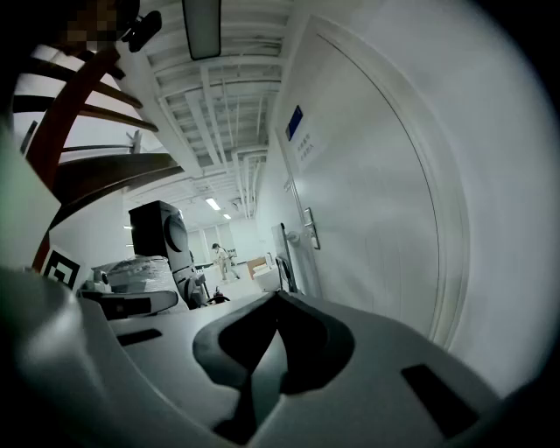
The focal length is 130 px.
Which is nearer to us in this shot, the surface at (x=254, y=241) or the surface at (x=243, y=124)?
the surface at (x=243, y=124)
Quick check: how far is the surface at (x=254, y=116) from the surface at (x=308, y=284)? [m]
2.22 meters
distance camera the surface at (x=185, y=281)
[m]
1.34 meters
